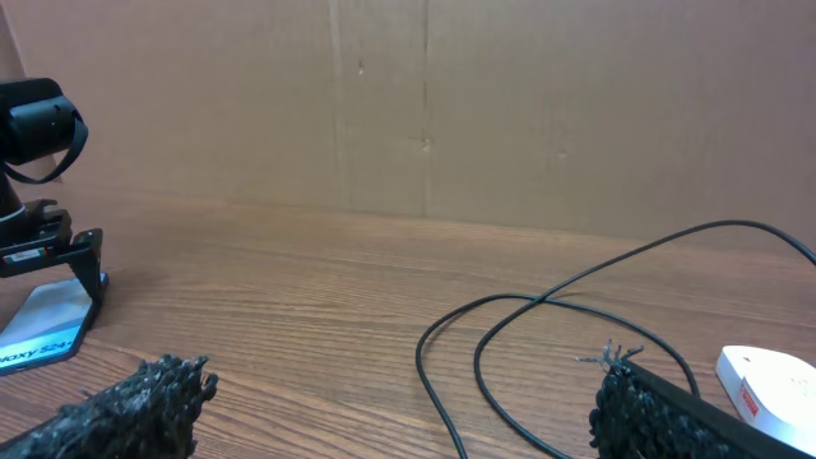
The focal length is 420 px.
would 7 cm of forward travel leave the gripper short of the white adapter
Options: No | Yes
Yes

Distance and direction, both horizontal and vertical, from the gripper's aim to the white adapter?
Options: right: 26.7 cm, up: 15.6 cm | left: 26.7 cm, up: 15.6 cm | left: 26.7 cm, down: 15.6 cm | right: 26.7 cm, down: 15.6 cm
right: 26.7 cm, down: 15.6 cm

